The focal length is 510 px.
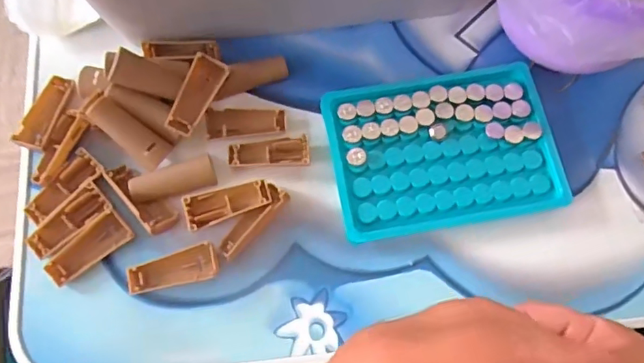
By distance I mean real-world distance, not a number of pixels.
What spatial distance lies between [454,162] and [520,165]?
40mm

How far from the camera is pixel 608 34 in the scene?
26.5 centimetres

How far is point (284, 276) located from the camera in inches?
11.74

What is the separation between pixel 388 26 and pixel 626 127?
16.5 centimetres

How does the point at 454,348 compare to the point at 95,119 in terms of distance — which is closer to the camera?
the point at 454,348

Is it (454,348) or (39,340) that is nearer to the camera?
(454,348)

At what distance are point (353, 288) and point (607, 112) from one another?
198 millimetres

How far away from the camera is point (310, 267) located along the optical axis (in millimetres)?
298

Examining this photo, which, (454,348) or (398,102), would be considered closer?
(454,348)

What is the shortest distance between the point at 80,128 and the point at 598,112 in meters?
0.33

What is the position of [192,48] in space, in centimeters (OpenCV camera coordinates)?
(-8.5, -8.6, 33.4)

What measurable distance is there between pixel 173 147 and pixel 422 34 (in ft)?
0.59

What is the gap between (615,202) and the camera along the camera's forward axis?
31.2 cm

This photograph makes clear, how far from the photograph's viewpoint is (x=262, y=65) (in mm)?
326

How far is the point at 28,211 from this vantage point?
0.30 meters

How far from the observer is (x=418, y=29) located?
34.9 cm

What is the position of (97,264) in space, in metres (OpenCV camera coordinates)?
(-0.130, 0.048, 0.298)

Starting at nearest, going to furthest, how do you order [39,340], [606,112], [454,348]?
[454,348] → [39,340] → [606,112]

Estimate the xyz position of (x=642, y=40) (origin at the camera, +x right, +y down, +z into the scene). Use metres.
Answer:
(0.167, -0.073, 0.268)

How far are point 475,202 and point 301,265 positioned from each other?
108mm

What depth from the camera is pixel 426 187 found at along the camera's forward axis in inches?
11.95

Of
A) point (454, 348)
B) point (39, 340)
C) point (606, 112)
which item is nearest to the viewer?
point (454, 348)

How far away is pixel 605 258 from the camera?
0.30 m
